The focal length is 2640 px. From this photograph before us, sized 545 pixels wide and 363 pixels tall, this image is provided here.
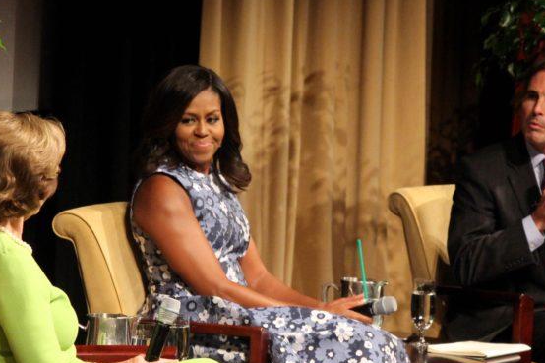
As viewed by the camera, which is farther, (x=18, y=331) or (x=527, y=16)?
(x=527, y=16)

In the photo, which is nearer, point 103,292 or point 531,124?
point 103,292

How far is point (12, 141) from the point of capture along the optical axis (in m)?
5.24

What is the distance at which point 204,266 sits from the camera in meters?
6.95

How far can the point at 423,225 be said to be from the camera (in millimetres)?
8636

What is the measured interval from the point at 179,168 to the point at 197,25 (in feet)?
11.5

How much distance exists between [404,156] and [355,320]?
175 inches

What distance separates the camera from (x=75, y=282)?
10610 millimetres

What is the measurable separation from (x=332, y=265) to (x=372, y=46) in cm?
93

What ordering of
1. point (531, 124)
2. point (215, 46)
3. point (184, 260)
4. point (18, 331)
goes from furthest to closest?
point (215, 46)
point (531, 124)
point (184, 260)
point (18, 331)

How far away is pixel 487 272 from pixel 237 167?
35.2 inches

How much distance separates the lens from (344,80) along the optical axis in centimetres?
1101

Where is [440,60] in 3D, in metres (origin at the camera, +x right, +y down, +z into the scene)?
(0.76, -0.55, 12.02)

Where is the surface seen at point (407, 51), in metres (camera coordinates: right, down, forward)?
(0.58, -0.55, 11.26)

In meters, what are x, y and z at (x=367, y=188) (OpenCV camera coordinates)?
(0.40, 0.03, 11.15)

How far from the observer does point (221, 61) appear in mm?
10285

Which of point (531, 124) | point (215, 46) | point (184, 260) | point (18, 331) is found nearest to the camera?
point (18, 331)

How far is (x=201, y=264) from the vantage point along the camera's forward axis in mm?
6952

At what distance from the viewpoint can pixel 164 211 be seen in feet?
23.0

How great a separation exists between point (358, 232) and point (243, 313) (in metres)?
4.34

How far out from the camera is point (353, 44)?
1108 cm

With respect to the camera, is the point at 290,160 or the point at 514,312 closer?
the point at 514,312

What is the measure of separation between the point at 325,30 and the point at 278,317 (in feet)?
13.6
